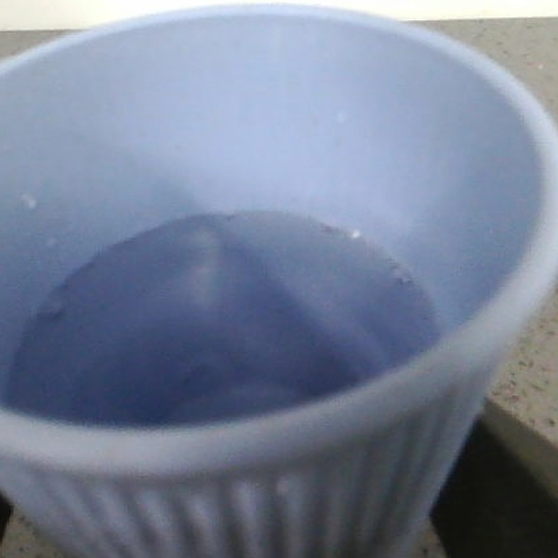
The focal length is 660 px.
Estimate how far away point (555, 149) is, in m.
0.083
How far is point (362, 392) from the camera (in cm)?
6.0
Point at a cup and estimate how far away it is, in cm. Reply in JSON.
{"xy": [211, 293], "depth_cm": 13.1}
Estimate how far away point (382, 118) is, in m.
0.108
